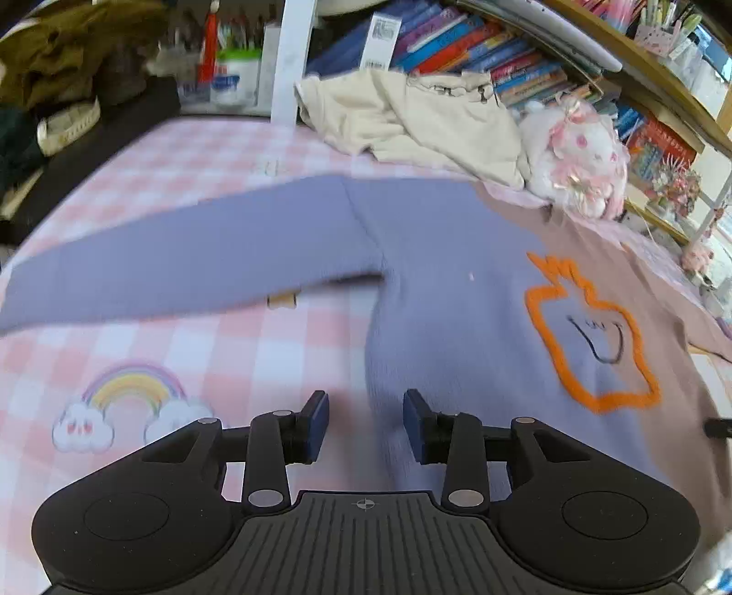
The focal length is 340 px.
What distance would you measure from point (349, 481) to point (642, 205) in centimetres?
76.1

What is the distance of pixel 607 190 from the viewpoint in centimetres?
42.3

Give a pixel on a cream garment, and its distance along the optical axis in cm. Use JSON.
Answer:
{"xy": [412, 115], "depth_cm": 40.1}

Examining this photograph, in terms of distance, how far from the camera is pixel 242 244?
0.721ft

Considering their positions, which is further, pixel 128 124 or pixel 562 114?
pixel 562 114

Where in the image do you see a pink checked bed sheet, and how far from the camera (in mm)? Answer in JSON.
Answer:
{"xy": [284, 348], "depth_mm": 189}

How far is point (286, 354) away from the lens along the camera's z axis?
0.186 m

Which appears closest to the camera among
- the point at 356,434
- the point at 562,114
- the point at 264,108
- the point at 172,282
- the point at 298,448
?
the point at 298,448

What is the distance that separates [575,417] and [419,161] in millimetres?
350

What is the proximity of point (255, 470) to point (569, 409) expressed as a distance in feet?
0.651

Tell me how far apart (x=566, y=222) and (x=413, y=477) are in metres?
0.387

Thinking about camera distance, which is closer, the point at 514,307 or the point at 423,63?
the point at 514,307

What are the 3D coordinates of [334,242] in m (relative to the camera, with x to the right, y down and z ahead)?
(-0.023, -0.052, 0.236)

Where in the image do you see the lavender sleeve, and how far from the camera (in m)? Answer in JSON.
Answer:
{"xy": [192, 256], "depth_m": 0.208}

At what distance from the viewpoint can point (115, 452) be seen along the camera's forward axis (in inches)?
4.88

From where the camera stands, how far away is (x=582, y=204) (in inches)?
17.23

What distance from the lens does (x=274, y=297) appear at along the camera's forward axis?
212 mm

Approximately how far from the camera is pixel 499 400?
177 mm

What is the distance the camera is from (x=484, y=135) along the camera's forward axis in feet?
1.374

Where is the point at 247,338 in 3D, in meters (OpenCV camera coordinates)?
(-0.068, 0.013, 0.187)
